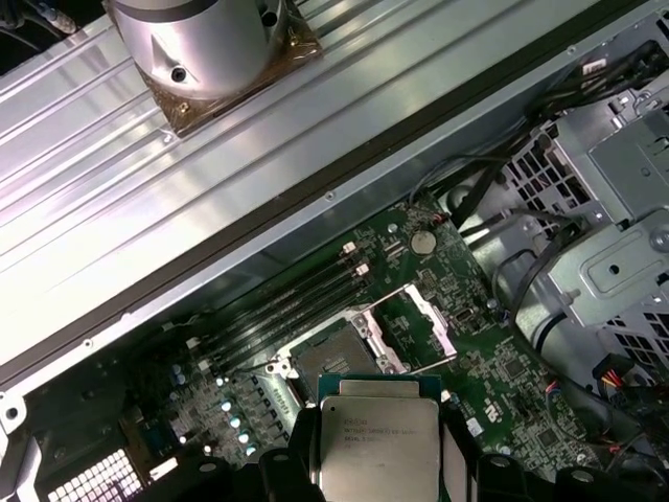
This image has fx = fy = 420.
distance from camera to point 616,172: 0.258 m
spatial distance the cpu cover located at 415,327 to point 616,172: 0.176 m
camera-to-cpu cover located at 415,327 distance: 0.337 m
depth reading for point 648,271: 0.251 m
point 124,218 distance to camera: 0.382 m
